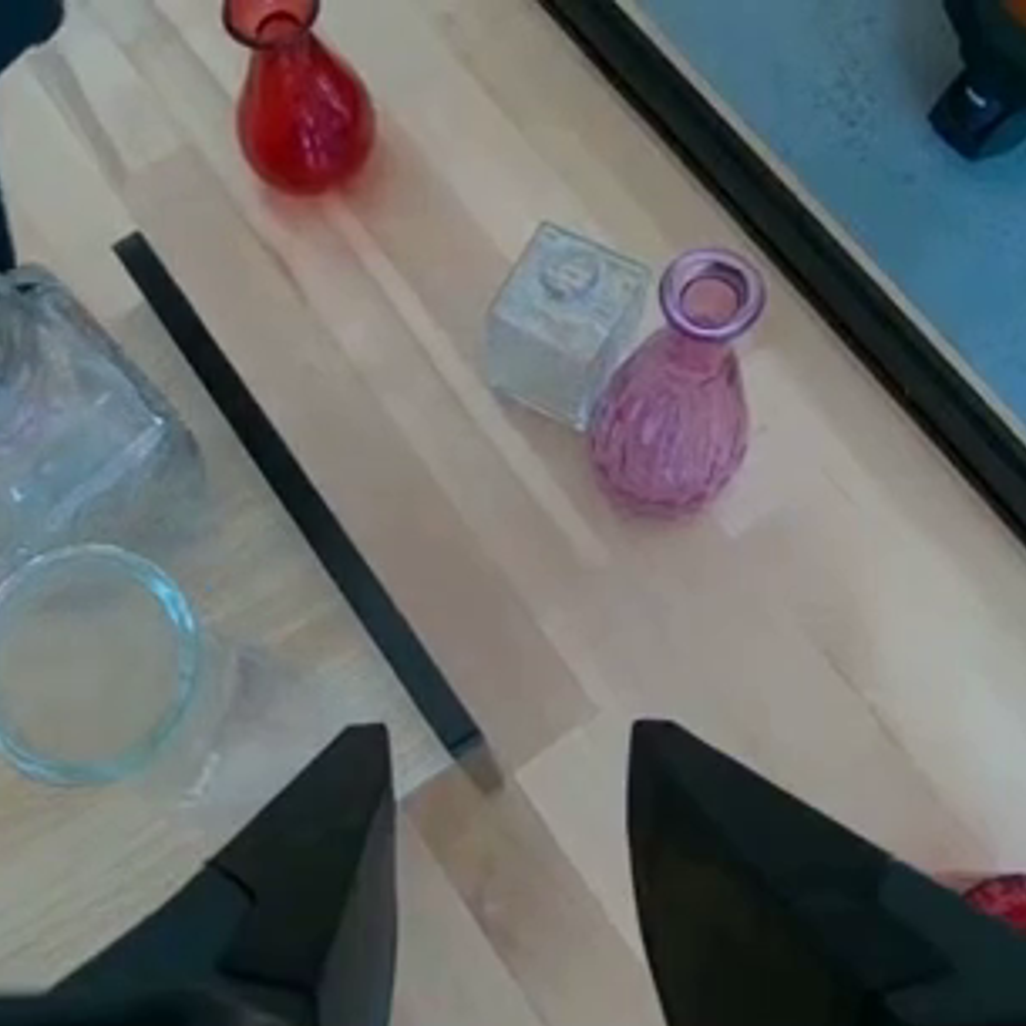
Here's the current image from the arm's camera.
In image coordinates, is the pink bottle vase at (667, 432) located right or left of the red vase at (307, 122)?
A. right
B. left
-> A. right
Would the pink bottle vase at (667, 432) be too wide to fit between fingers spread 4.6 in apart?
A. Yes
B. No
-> B. No
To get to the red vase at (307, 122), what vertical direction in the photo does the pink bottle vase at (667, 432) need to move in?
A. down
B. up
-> B. up
